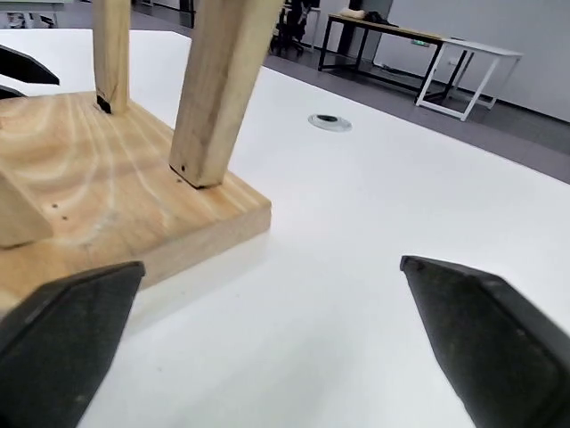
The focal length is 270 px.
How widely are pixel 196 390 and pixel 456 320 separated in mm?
108

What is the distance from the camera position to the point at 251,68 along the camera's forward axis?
14.5 cm

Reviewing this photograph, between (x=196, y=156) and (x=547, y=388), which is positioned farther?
(x=196, y=156)

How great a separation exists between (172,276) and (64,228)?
0.060 metres

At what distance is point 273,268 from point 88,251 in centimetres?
10.1

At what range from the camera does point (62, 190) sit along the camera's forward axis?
0.164 m

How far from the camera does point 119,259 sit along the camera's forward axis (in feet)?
0.440

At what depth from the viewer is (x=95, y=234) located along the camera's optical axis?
0.143m

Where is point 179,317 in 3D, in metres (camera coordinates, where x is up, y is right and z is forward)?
(-0.043, -0.054, 0.143)

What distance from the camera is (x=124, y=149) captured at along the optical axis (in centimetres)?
21.1

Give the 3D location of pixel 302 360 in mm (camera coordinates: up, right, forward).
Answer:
(-61, 11, 134)

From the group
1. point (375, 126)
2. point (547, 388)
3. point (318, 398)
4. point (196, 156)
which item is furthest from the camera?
point (375, 126)

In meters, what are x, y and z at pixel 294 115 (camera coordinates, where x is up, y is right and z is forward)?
(0.175, 0.020, 0.389)

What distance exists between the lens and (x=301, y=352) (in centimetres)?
13.7

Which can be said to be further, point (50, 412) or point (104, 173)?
point (104, 173)

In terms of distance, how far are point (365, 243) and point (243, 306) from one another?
0.107 m

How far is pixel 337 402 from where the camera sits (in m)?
0.123

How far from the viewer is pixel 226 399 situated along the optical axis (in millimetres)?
120

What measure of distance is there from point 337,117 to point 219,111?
0.973 feet

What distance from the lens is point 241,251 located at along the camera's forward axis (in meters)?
0.184

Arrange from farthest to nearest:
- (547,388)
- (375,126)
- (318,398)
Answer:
(375,126) > (318,398) > (547,388)

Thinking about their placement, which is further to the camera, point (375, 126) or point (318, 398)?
point (375, 126)

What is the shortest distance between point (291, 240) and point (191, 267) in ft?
0.237
